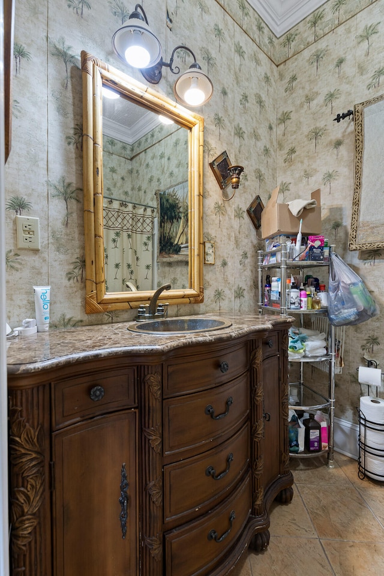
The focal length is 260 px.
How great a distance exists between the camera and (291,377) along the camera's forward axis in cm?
219

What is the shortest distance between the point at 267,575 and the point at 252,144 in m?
2.45

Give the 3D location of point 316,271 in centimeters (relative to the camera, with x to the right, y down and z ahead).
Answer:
(97, -13, 204)

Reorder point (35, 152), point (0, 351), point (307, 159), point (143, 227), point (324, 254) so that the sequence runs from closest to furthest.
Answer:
point (0, 351) < point (35, 152) < point (143, 227) < point (324, 254) < point (307, 159)

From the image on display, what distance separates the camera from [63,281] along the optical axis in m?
1.09

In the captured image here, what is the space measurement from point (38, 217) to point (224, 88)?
155cm

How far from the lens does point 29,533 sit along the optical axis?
584 mm

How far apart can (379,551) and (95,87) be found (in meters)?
2.36

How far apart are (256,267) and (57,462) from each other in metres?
1.75

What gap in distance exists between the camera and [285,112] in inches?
86.3

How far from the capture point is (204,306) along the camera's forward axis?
1.66 metres

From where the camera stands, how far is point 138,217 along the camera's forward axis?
135 centimetres

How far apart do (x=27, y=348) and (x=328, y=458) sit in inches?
77.2

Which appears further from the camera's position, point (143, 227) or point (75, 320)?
point (143, 227)

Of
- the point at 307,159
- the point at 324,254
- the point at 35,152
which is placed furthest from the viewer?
the point at 307,159

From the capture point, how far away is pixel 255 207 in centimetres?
201

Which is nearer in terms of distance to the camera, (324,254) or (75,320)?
(75,320)

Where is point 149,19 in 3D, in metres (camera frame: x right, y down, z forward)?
(-0.22, -1.41, 1.38)

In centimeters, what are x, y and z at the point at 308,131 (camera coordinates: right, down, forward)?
(92, -123, 207)

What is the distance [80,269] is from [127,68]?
1.01 metres

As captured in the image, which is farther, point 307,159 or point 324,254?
point 307,159

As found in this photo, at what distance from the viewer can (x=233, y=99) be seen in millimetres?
1842

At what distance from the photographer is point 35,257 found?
1016 millimetres
